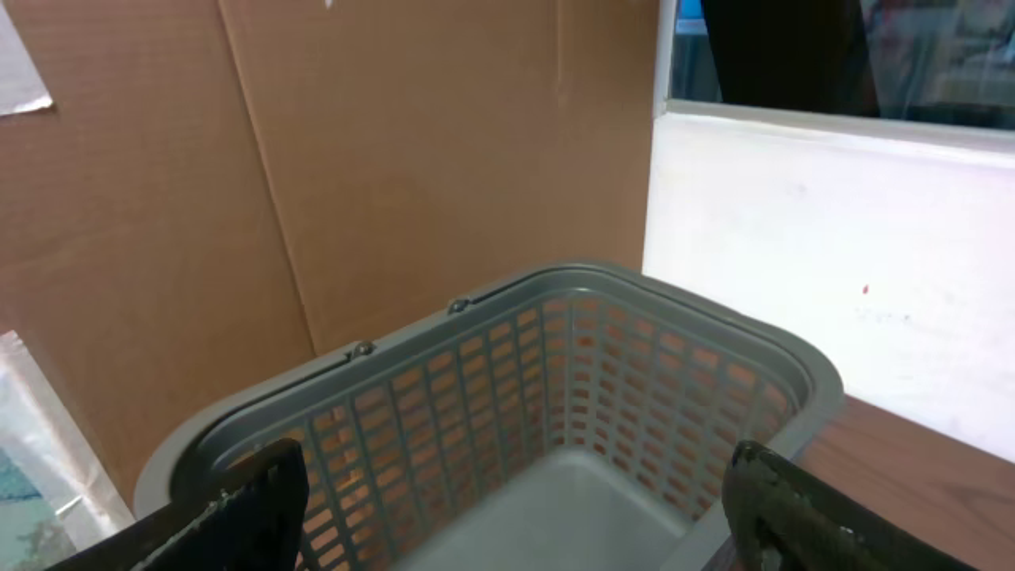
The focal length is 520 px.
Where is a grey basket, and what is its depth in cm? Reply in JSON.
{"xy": [579, 362], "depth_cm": 57.8}
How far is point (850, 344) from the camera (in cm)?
72.6
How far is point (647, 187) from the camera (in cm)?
88.0
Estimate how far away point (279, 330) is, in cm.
50.6
